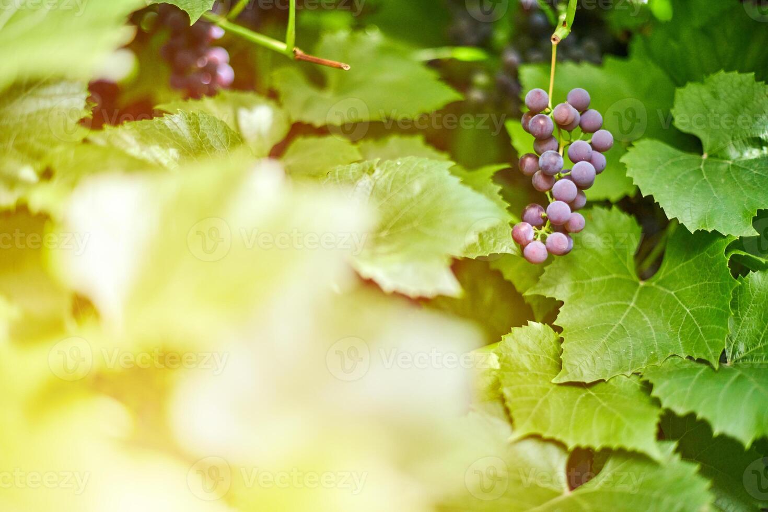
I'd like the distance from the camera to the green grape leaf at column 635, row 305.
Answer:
0.482 m
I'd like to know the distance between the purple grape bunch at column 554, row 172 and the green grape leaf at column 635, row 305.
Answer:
0.103 m
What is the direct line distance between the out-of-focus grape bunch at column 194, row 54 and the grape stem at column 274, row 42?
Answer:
0.061 m
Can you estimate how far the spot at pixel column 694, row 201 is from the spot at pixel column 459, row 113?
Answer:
0.198 m
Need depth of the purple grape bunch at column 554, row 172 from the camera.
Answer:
0.466 m
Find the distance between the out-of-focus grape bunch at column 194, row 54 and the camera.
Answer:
0.537 m
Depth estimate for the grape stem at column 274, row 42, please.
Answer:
0.522 m
